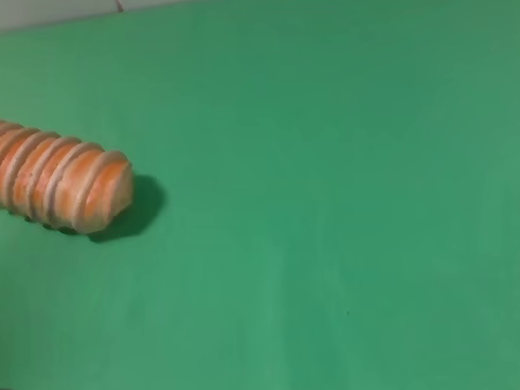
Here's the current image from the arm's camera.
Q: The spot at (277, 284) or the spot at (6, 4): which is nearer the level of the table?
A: The spot at (277, 284).
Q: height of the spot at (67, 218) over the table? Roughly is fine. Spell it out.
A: One inch.
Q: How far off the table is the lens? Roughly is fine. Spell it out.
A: Thirteen inches.
